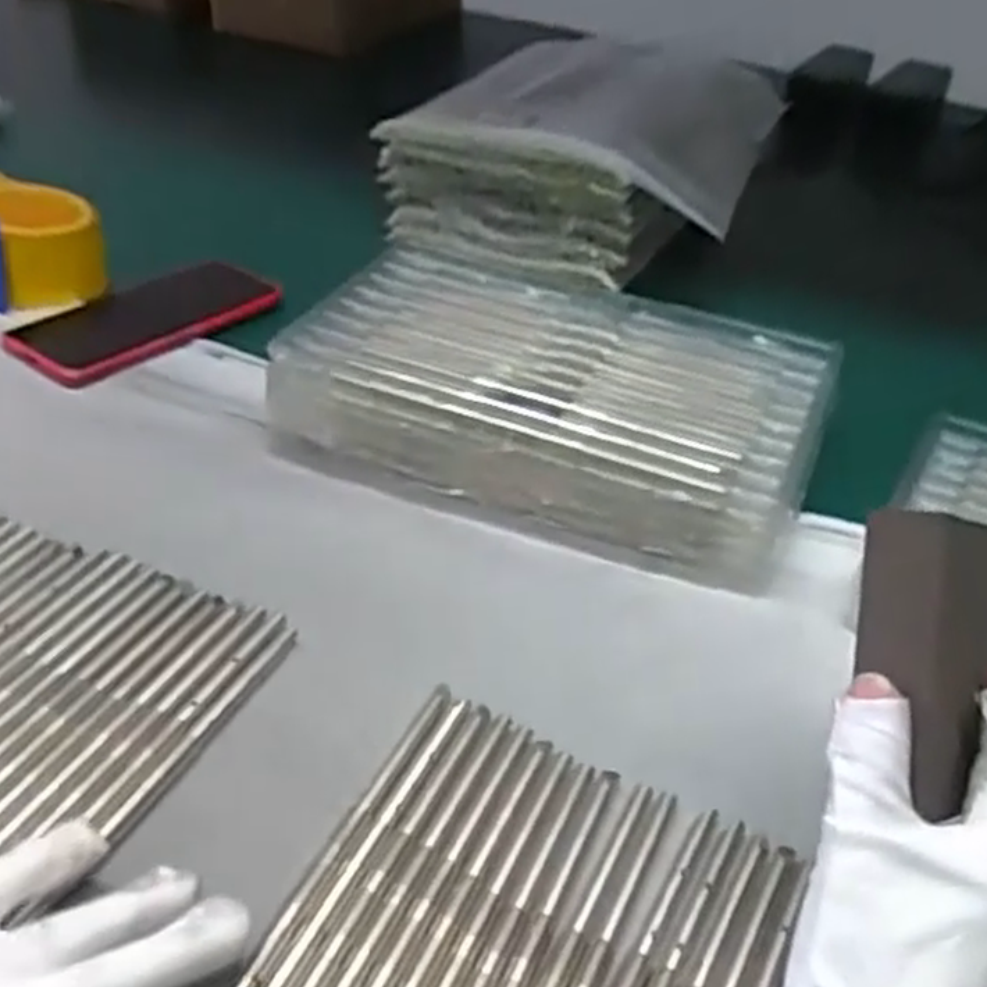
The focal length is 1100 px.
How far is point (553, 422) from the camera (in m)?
0.59
